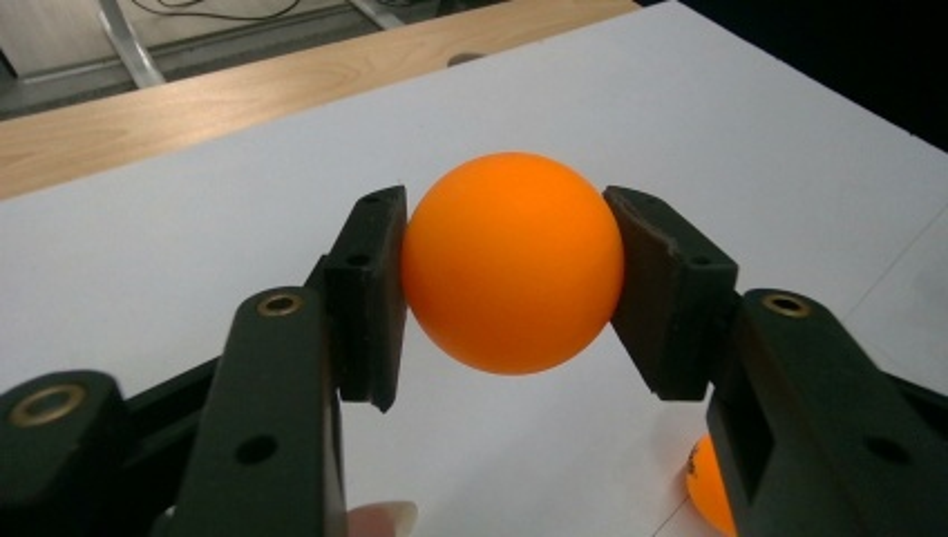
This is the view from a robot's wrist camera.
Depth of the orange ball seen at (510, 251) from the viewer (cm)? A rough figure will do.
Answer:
9
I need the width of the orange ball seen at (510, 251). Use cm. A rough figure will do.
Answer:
4
